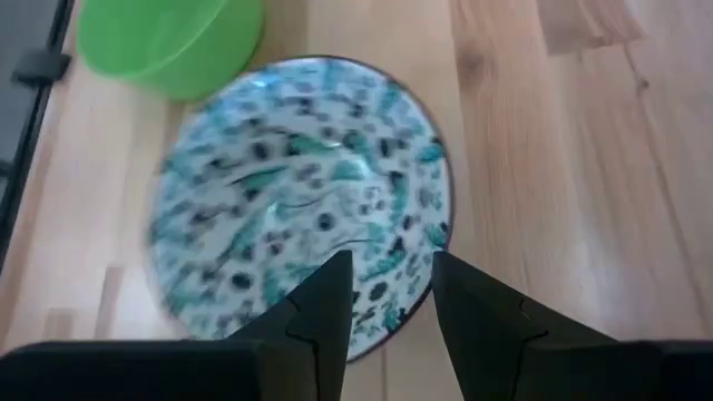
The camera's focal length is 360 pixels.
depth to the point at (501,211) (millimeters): 158
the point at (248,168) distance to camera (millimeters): 168
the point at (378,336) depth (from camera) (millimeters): 113
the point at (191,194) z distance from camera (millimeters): 157
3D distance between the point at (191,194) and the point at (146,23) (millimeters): 176
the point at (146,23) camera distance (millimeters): 255
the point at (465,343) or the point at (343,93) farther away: point at (343,93)
